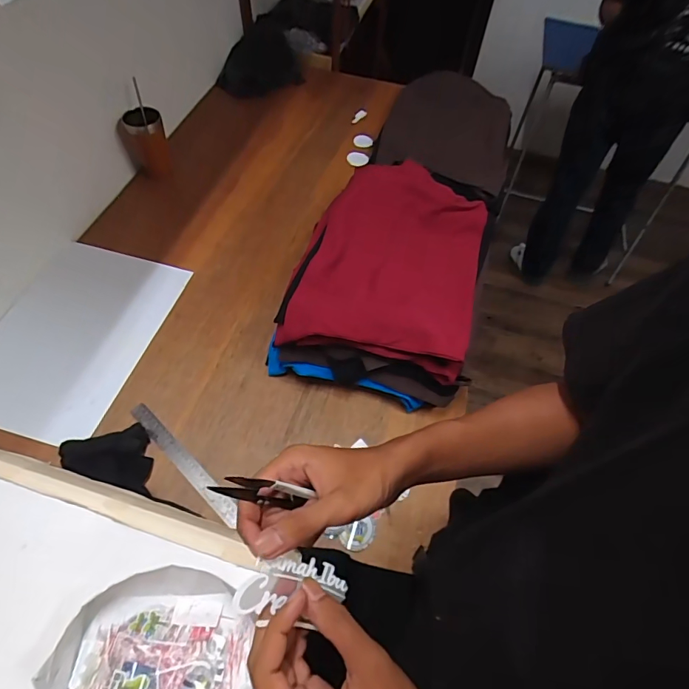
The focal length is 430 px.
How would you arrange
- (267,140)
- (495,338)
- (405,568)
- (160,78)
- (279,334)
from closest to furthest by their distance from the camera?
(405,568) < (279,334) < (267,140) < (160,78) < (495,338)

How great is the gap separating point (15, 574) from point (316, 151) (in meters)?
1.09

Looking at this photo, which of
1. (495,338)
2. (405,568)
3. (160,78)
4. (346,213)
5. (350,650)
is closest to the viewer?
(350,650)

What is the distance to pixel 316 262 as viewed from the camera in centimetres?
83.8

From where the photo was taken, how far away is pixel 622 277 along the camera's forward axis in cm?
224.1

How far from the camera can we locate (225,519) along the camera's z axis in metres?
0.68

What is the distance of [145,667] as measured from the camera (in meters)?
0.43

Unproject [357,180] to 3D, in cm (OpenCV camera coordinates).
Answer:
(2.8, -36.1, 95.4)

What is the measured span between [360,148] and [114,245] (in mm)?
689

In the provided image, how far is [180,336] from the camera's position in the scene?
857 mm

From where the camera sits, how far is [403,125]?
124.2 cm

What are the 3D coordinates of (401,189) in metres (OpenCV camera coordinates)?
(0.124, -0.336, 0.940)

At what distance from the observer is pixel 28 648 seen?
45.7cm

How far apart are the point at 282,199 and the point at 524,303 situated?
1.24m

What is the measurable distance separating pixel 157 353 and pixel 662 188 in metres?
2.31

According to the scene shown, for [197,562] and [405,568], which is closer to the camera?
[197,562]

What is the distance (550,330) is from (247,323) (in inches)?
57.93

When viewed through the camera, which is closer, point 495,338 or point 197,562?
point 197,562

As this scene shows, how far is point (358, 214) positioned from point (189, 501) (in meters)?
0.63

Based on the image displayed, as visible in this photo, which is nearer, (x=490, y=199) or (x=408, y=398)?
(x=408, y=398)

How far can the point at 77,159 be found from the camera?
965 mm

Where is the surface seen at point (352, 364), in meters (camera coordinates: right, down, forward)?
(0.014, 0.034, 0.762)

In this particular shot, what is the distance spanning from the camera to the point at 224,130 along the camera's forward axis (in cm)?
120.6
